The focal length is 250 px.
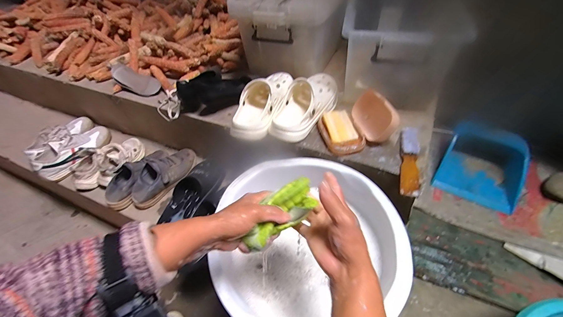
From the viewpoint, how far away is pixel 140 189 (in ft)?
2.543

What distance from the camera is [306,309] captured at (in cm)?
47.8

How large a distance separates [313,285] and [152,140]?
0.800 m

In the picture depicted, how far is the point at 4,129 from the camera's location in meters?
1.160

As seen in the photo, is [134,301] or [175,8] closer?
[134,301]

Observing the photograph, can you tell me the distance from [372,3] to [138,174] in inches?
37.46

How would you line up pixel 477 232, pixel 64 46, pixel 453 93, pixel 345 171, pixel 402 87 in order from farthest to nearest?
pixel 64 46 → pixel 453 93 → pixel 477 232 → pixel 402 87 → pixel 345 171

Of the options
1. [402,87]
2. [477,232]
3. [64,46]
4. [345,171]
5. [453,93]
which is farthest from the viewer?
[64,46]

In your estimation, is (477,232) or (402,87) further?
(477,232)

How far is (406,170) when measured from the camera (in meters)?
0.563

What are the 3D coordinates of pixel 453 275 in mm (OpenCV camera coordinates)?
(502, 341, 728)

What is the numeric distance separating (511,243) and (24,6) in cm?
259.0

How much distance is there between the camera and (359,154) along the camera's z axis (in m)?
0.611

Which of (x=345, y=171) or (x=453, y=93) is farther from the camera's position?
(x=453, y=93)

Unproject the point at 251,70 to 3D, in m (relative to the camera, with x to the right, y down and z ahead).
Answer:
(-0.102, -0.296, 0.843)

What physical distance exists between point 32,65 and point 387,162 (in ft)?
4.988

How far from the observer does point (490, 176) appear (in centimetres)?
87.3

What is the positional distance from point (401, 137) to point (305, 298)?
43.5 centimetres

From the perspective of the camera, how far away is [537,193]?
821 mm

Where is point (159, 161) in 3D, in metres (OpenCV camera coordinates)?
(-0.388, 0.010, 0.795)

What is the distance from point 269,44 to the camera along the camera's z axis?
76.4 centimetres

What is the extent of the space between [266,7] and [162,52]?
46.1 cm

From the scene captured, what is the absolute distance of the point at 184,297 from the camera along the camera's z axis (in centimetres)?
76.5
